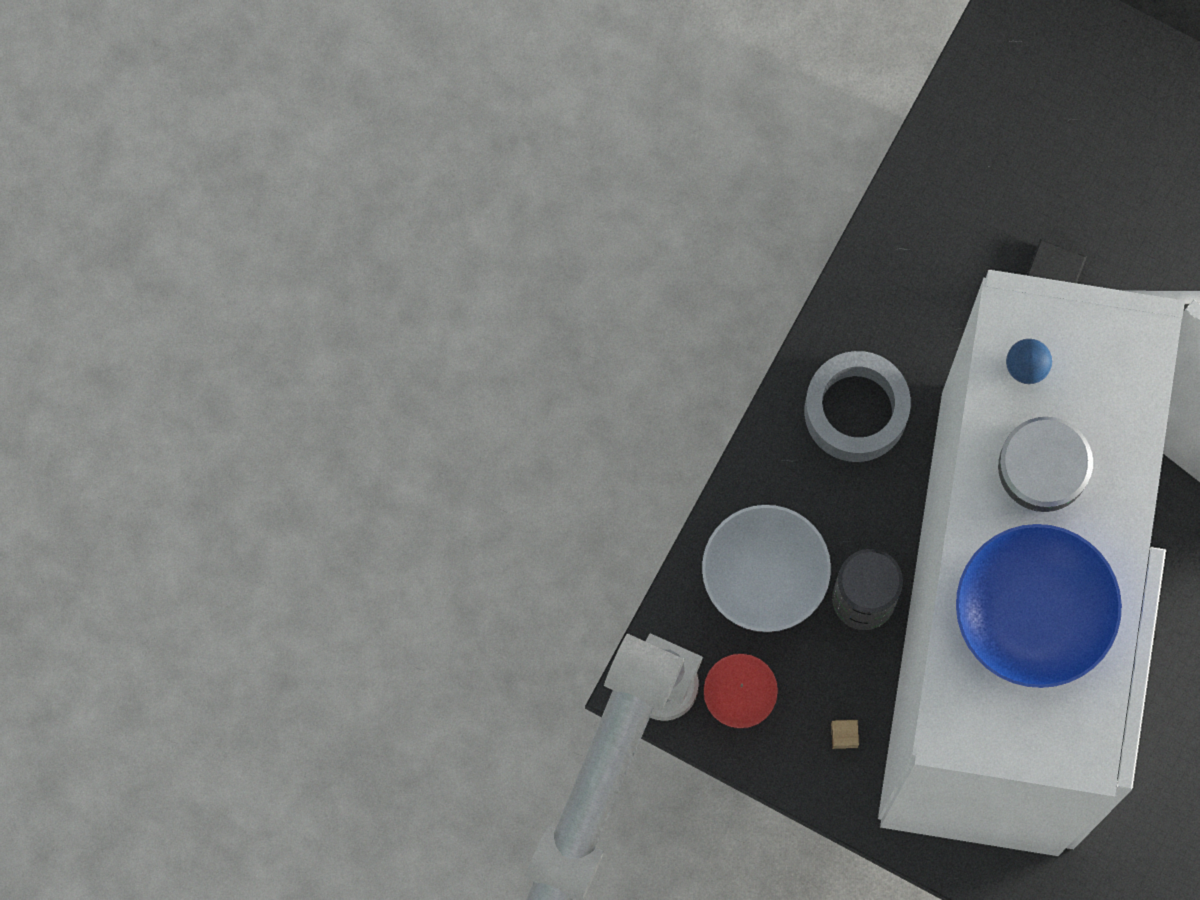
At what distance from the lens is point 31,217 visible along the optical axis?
5.598m

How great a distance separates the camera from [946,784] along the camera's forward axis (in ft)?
13.643

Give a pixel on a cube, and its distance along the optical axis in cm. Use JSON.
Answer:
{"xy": [844, 734], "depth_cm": 456.0}

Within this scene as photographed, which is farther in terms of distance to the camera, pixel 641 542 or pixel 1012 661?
pixel 641 542

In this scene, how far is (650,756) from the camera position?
5.463m

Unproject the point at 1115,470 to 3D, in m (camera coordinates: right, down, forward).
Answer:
(0.479, 0.019, 4.111)

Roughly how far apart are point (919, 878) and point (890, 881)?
881 mm

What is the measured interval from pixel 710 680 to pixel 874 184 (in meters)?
0.571

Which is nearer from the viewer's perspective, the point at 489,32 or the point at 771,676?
the point at 771,676

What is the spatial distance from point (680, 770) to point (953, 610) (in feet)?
4.641

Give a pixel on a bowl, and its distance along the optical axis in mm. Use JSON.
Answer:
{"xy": [766, 568], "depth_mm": 4616}

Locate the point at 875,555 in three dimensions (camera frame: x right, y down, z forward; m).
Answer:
(0.280, 0.107, 4.499)

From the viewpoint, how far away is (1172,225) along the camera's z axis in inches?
184.72

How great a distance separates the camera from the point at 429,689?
5.480 m

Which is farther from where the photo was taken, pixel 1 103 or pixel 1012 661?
pixel 1 103

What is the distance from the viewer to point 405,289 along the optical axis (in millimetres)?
5579

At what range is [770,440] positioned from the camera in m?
4.647

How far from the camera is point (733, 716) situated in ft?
14.870

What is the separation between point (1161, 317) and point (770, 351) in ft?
4.781
